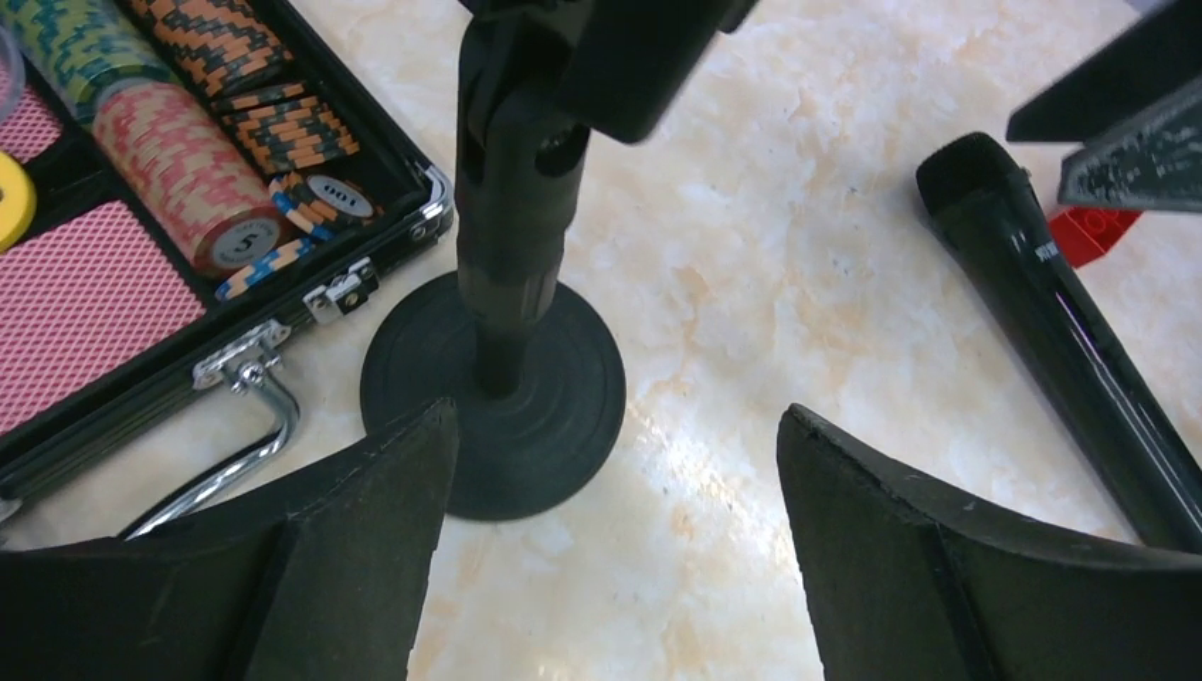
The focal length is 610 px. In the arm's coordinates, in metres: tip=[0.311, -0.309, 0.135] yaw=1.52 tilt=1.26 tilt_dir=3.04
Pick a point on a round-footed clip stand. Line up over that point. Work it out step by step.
Round-footed clip stand: pixel (540, 433)
Going straight down, the gripper lands at: (564, 488)
Gap right in the picture ≈ -0.011 m
Gap up in the picture ≈ 0.020 m
Picture right, in the arm's axes = (cos(yaw), sin(yaw)) = (cos(1.52), sin(1.52)) = (0.051, 0.999)
Picture up, in the arm's axes = (-sin(yaw), cos(yaw)) = (-0.999, 0.051)
Move = gap right * picture right + gap up * picture up = -0.011 * (0.051, 0.999) + 0.020 * (-0.999, 0.051) = (-0.021, -0.010) m
Goal = tip + move = (0.311, -0.309) + (-0.021, -0.010) = (0.290, -0.319) m
Length of the move = sqrt((-0.021)^2 + (-0.010)^2) = 0.023 m
Lined up before the move (within 0.02 m)? 0.023 >= 0.02, so no
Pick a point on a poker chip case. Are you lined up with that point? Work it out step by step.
Poker chip case: pixel (244, 195)
Going straight down, the gripper lands at: (564, 488)
Gap right in the picture ≈ -0.127 m
Gap up in the picture ≈ 0.096 m
Picture right, in the arm's axes = (cos(yaw), sin(yaw)) = (cos(1.52), sin(1.52)) = (0.051, 0.999)
Picture up, in the arm's axes = (-sin(yaw), cos(yaw)) = (-0.999, 0.051)
Move = gap right * picture right + gap up * picture up = -0.127 * (0.051, 0.999) + 0.096 * (-0.999, 0.051) = (-0.102, -0.122) m
Goal = tip + move = (0.311, -0.309) + (-0.102, -0.122) = (0.209, -0.431) m
Length of the move = sqrt((-0.102)^2 + (-0.122)^2) = 0.159 m
Lined up (within 0.02 m)? 0.159 >= 0.02, so no
